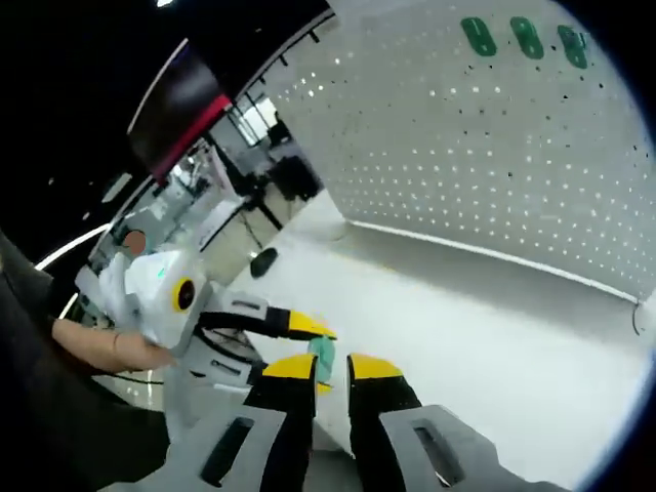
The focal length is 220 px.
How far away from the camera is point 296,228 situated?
64.1 cm

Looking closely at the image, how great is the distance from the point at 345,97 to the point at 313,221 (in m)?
0.400

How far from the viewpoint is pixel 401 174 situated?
0.305m

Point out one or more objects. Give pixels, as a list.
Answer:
- green hook assembly (322, 357)

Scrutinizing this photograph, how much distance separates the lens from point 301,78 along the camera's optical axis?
0.829 ft

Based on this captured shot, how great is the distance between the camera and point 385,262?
392 mm

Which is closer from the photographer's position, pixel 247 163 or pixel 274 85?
pixel 274 85

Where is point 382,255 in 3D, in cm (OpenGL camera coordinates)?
(9.7, -0.4, -40.8)

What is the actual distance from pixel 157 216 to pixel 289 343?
17.117 ft

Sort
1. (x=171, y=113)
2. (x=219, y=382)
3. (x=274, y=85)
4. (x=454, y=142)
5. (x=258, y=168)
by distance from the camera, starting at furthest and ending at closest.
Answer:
(x=258, y=168)
(x=171, y=113)
(x=274, y=85)
(x=454, y=142)
(x=219, y=382)

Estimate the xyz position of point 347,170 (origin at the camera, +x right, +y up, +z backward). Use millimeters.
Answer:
(29, 152, -377)

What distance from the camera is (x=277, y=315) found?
0.190 m

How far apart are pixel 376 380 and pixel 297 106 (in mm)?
396

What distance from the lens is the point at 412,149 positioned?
0.831 feet

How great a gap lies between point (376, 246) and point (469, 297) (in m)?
0.214

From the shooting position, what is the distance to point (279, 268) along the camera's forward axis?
21.54 inches

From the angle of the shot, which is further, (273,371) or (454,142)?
(454,142)

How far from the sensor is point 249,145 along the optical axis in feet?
15.024
